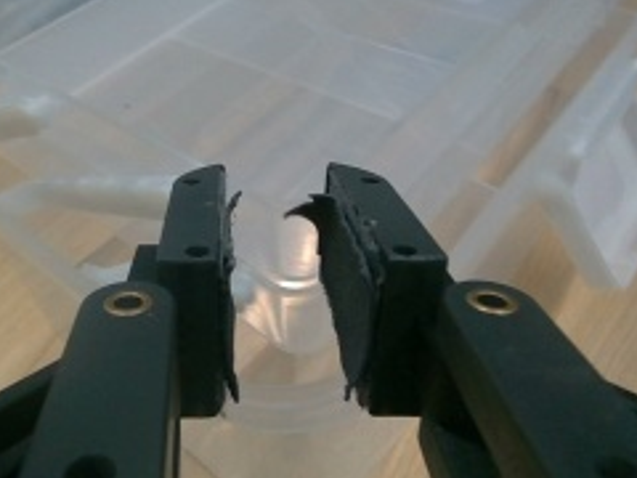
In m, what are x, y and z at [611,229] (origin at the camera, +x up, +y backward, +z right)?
(0.003, -0.213, 0.099)

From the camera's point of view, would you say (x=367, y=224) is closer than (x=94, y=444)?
No

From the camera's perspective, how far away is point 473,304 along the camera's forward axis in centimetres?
7.9

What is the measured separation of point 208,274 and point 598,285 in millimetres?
172

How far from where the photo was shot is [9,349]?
254 mm

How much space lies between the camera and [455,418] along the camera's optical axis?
7.8 cm

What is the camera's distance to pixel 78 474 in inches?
1.99

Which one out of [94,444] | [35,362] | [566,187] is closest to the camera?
[94,444]

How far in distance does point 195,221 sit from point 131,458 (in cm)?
4.7

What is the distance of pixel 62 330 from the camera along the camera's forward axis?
0.843ft

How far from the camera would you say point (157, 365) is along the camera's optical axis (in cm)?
6.4

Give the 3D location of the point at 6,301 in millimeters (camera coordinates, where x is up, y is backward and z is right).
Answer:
(-32, -273, -158)

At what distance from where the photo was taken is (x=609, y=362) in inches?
9.91

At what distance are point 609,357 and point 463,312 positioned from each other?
0.676 ft

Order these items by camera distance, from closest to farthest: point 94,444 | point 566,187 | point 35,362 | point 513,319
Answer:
point 94,444 → point 513,319 → point 566,187 → point 35,362

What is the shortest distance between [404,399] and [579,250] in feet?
0.465

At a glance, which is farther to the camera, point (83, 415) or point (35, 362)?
point (35, 362)

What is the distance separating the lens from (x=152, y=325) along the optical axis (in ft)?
0.231

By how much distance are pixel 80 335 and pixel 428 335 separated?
4.7 centimetres

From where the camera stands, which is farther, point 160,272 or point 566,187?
point 566,187

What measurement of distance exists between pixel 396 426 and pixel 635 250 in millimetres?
105

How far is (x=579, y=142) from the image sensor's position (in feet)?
0.637

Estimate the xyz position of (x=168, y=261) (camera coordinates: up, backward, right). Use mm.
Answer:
(-3, -81, -22)
